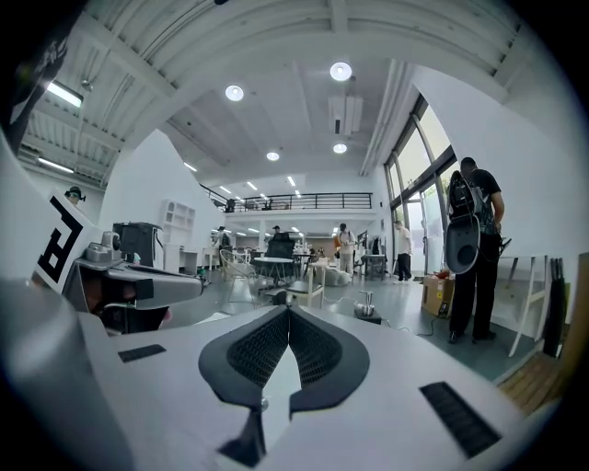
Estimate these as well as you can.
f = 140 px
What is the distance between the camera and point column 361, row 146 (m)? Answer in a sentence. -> The camera is 4.73 meters from point column 361, row 146.
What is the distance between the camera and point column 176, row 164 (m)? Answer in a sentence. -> The camera is 2.96 meters from point column 176, row 164.
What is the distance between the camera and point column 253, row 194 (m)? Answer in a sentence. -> The camera is 7.03 meters from point column 253, row 194.
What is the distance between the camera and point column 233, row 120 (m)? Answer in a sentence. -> The camera is 4.20 meters from point column 233, row 120.
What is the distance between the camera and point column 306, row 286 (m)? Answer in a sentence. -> The camera is 1.40 meters from point column 306, row 286.
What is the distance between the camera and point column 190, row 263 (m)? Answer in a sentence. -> The camera is 3.44 meters from point column 190, row 263.
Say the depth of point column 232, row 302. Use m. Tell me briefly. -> Maybe 1.82 meters.
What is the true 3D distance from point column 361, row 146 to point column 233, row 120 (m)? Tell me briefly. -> Around 5.15 meters.
